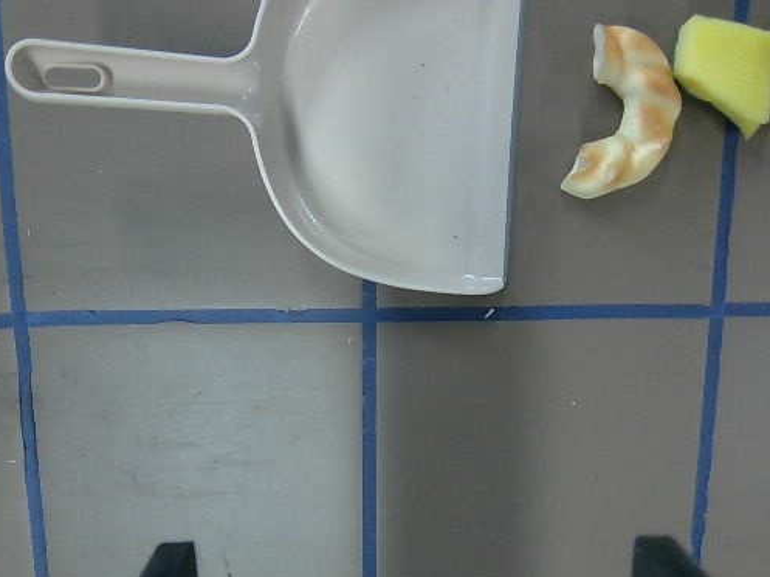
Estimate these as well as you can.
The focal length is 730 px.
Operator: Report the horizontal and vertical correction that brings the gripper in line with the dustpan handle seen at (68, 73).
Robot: left by 7.2 inches, up by 5.9 inches
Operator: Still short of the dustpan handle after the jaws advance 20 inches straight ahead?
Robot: no
